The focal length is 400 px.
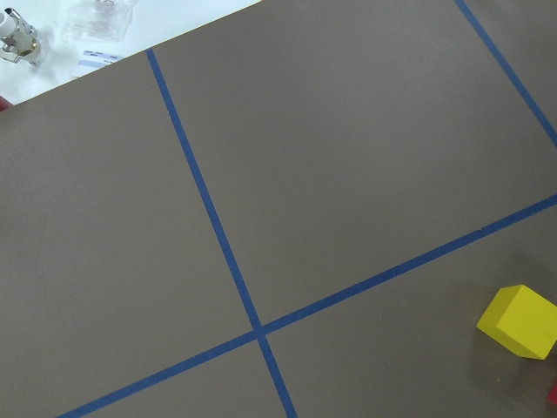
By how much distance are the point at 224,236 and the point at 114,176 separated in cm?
16.1

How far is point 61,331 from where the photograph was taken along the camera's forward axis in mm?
457

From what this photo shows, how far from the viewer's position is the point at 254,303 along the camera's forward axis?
448 millimetres

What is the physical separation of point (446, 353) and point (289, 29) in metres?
0.438

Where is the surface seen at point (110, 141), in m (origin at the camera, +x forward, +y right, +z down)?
(0.516, -0.214, -0.088)

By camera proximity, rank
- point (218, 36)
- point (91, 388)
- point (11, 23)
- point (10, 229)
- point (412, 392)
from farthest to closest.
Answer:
point (11, 23) > point (218, 36) > point (10, 229) > point (91, 388) > point (412, 392)

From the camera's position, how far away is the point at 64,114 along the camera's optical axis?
532mm

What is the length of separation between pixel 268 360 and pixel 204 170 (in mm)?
233

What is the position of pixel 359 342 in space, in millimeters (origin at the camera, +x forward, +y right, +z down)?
(428, 86, 140)

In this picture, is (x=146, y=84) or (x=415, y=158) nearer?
(x=415, y=158)

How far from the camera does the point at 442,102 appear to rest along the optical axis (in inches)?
19.34

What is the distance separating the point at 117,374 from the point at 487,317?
1.295 ft

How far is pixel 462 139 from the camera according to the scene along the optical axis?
0.477 metres

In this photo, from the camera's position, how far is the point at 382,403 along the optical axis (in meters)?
0.411

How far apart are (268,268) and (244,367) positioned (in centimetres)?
10.8

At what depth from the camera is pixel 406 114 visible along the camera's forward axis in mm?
491

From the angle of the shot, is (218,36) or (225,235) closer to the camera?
(225,235)

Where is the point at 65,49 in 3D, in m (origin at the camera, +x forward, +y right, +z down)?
(0.686, -0.363, -0.275)

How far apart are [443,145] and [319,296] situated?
0.229m

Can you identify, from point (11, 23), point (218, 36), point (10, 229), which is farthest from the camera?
point (11, 23)

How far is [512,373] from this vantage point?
40.8cm

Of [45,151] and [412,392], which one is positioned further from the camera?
[45,151]

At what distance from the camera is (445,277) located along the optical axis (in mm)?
438
